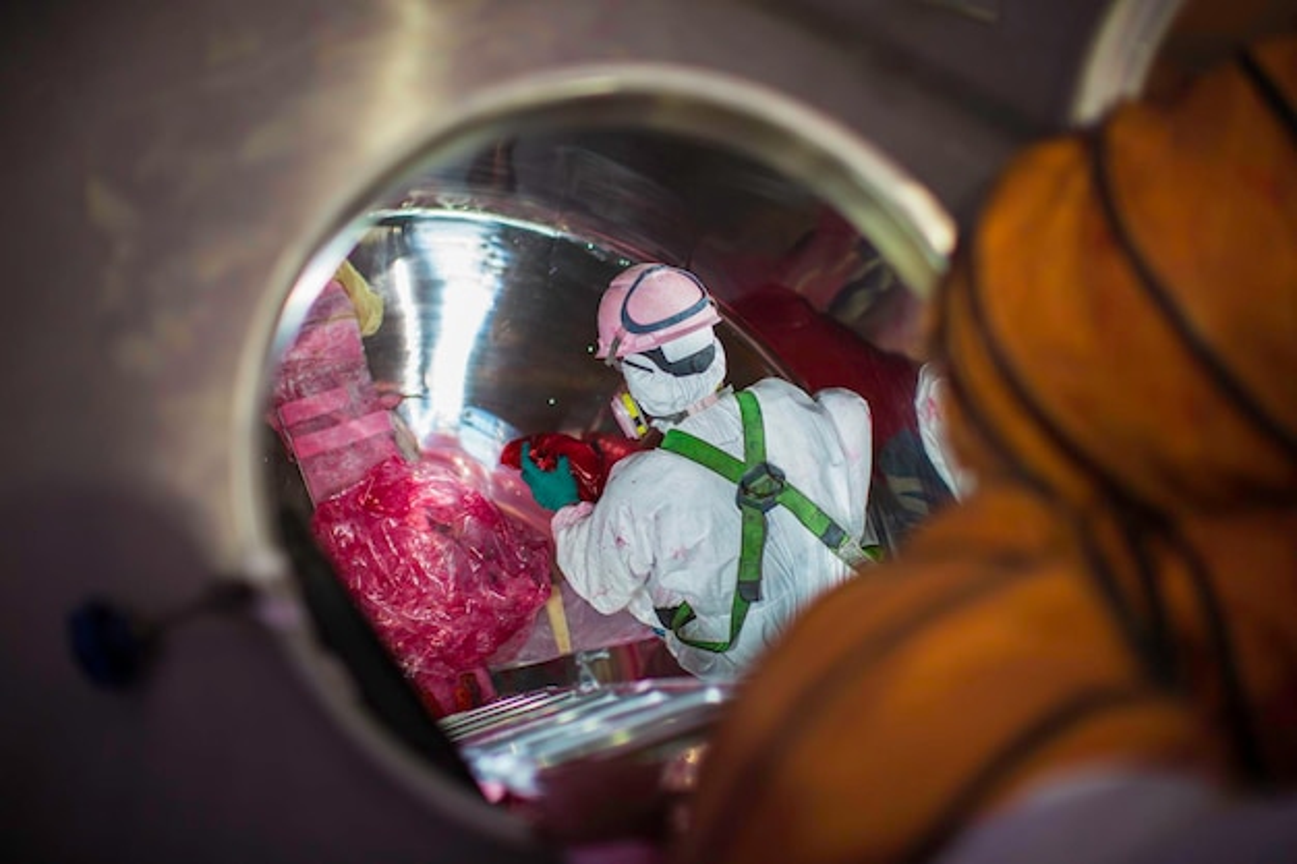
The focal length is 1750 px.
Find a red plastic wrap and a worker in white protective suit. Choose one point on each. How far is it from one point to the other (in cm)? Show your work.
Red plastic wrap: pixel (434, 568), depth ~ 369.4 cm
Worker in white protective suit: pixel (709, 485), depth ~ 361.3 cm
Gap across the image ~ 60.5 cm
Depth gap = 369.4 - 361.3 = 8.1 cm
Distance = sqrt(gap across the image**2 + depth gap**2) = sqrt(60.5**2 + 8.1**2) = 61.0 cm
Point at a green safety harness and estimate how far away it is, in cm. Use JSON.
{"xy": [755, 516], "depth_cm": 359.2}
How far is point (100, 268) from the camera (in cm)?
228.0
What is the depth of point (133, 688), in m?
2.242
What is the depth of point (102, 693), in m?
2.248
